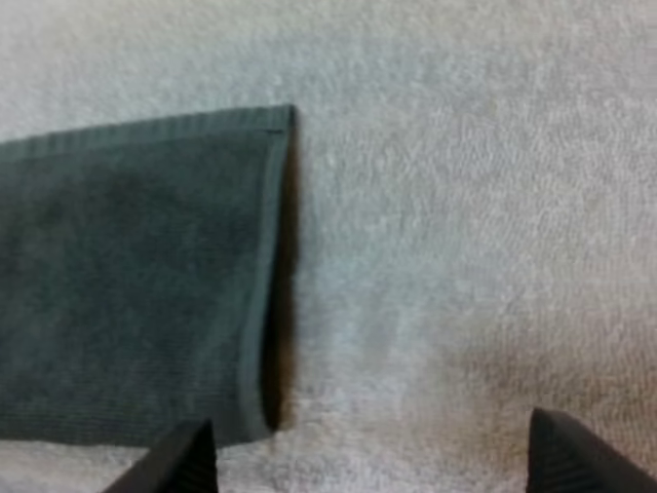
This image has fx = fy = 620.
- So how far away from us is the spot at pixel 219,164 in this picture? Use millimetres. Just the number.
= 267
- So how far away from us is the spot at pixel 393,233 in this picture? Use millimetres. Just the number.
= 237
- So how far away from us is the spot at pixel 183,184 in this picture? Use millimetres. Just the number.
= 270
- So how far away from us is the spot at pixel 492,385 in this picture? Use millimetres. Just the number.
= 215
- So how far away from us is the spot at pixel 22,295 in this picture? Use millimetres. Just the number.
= 289
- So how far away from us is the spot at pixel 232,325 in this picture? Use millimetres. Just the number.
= 248
